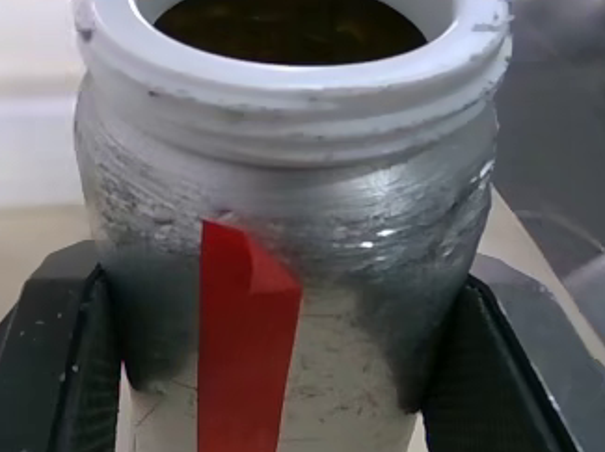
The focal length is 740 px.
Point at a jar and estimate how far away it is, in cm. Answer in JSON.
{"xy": [285, 211], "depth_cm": 6.3}
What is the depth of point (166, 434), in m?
0.09
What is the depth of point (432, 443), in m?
0.09
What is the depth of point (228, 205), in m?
0.06
